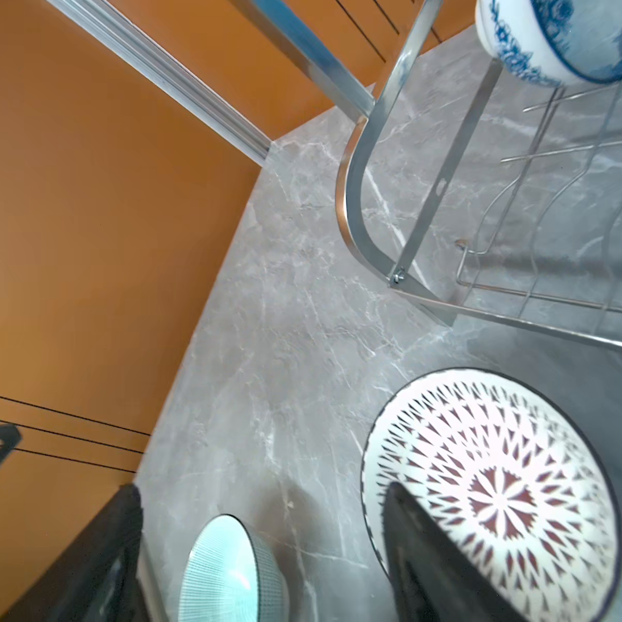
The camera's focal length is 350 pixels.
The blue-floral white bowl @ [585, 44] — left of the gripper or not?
No

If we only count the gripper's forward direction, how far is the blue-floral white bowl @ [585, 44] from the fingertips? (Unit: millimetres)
196 millimetres

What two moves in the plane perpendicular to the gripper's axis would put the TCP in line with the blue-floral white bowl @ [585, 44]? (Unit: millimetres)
Right by 196 millimetres / up by 125 millimetres

